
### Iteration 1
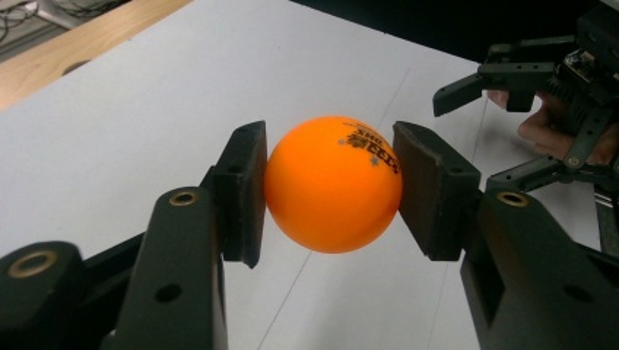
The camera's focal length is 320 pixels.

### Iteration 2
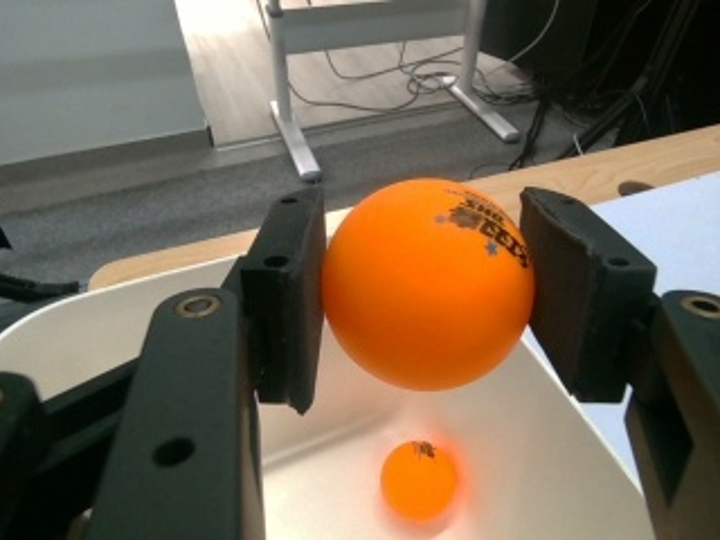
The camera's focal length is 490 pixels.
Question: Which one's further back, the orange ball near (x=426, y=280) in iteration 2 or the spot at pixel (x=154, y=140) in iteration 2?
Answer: spot at pixel (x=154, y=140) in iteration 2

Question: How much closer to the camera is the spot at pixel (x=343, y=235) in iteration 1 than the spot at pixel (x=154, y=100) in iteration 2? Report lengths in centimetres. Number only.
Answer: 153

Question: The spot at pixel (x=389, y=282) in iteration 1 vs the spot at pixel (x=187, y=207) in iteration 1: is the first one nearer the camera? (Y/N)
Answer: N

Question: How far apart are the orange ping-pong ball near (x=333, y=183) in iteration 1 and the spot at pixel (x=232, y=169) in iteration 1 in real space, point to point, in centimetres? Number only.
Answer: 3

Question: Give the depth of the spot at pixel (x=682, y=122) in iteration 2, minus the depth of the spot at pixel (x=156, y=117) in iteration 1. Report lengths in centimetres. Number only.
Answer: 119

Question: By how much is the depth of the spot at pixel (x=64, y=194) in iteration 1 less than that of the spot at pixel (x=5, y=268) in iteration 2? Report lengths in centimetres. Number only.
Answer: 113

